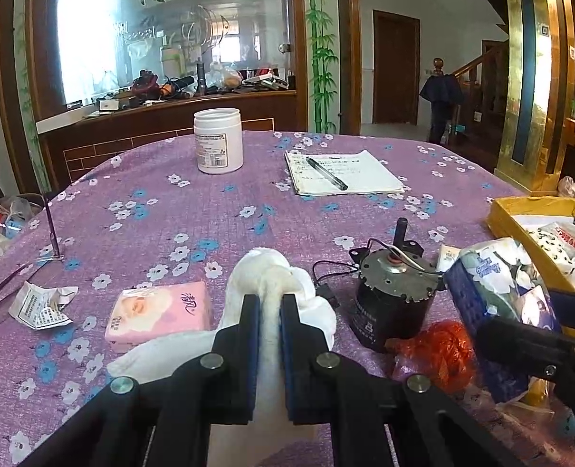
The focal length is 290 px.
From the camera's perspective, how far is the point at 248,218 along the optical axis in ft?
1.169

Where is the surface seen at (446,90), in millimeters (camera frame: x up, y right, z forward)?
(1468, 1686, 2459)

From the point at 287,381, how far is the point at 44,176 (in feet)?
5.462

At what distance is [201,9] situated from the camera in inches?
38.10

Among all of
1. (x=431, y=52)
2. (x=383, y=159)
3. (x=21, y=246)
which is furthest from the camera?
(x=431, y=52)

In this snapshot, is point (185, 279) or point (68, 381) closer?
point (68, 381)

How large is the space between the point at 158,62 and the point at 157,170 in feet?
3.056

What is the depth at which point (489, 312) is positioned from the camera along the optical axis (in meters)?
0.099

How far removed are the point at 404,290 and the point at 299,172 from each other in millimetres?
345

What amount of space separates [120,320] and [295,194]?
0.975ft

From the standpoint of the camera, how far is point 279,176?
47.5 cm

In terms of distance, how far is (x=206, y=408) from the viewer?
0.215 feet

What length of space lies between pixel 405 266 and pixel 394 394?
13.1 cm

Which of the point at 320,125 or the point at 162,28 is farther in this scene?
the point at 320,125

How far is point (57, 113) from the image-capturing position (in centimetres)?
93.2

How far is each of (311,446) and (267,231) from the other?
0.236m

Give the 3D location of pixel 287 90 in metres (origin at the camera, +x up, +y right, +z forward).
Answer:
(0.591, 0.005, 1.106)

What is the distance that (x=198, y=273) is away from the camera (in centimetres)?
25.7

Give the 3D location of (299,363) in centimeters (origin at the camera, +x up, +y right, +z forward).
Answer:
(-3.9, 0.4, 8.1)

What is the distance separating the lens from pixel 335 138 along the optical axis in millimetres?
651

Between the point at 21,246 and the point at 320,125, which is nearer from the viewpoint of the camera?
the point at 21,246

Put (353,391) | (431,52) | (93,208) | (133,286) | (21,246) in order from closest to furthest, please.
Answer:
(353,391), (133,286), (21,246), (93,208), (431,52)

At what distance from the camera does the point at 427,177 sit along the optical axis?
0.488 m
